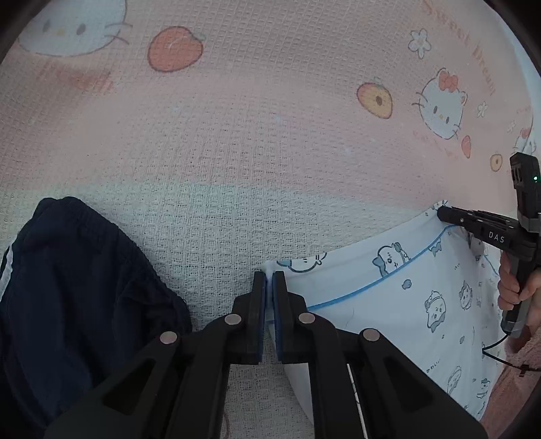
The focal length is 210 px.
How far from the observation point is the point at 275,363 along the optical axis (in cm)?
11.2

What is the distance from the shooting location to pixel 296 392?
10.6 centimetres

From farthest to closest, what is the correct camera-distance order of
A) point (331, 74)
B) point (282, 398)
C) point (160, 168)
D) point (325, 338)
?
point (331, 74) > point (160, 168) > point (282, 398) > point (325, 338)

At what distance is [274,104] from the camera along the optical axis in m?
0.189

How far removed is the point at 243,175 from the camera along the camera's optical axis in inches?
6.03

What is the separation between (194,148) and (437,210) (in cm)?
27.5

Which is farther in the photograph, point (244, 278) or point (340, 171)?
point (340, 171)

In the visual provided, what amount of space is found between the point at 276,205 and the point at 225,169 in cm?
4.7

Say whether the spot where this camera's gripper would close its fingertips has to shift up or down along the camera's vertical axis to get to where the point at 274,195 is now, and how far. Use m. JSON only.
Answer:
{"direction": "up", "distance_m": 0.056}

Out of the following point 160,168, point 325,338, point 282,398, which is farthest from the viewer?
point 160,168

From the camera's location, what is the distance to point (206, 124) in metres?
0.164

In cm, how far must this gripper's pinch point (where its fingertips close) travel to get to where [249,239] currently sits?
2.8

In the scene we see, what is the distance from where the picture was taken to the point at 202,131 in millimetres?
160

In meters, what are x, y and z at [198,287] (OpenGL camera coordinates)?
(-0.042, -0.039, -0.119)

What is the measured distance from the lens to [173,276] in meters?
0.118

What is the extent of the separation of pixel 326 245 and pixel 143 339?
0.442ft

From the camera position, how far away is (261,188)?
0.499 feet

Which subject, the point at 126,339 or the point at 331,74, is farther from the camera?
the point at 331,74

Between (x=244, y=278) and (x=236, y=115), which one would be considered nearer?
(x=244, y=278)

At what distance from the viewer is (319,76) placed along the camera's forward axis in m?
0.201

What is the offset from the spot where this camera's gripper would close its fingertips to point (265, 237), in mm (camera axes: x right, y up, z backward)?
(-2, 26, -9)

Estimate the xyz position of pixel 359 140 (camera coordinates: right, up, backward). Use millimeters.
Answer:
(100, 91, -201)

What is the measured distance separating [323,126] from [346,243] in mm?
123

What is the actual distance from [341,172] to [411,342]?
171 mm

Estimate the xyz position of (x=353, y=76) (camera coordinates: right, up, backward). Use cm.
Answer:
(11.3, 19.5, -20.8)

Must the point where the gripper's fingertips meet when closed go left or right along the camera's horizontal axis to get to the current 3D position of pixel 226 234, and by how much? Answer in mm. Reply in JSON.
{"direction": "left", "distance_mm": 27}

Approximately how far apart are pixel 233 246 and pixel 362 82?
264 millimetres
